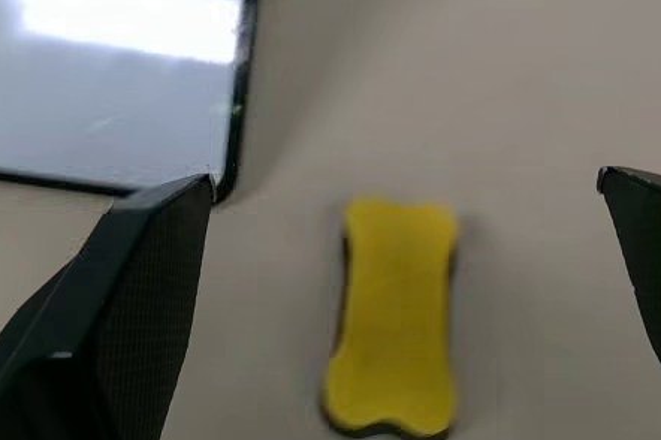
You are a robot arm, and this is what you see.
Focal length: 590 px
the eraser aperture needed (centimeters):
3
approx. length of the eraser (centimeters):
7
